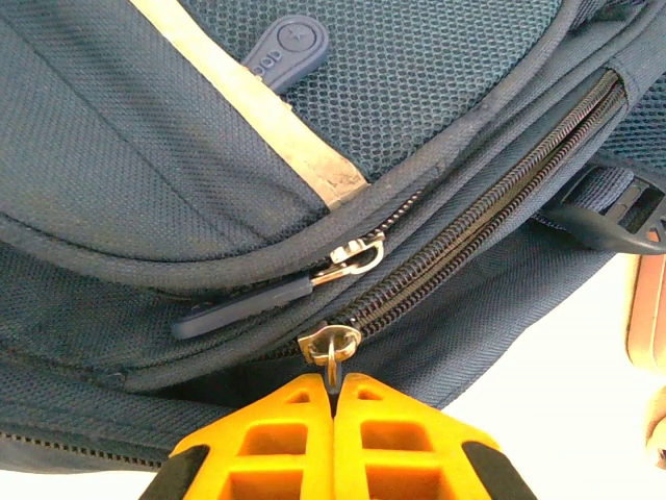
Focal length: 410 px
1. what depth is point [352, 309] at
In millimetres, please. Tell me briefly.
Along the camera's viewing axis, point [352, 309] is 105 mm out.
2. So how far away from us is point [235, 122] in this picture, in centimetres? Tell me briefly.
The z-distance from the camera to point [235, 122] is 9.1 cm.
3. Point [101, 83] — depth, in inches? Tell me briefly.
Along the camera's viewing axis, point [101, 83] is 3.7 in out.
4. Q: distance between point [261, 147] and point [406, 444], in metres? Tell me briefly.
As the crow flies, point [261, 147] to point [406, 444] is 0.068 m.
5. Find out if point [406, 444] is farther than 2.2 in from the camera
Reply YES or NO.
YES
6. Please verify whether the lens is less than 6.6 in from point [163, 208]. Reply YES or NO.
YES
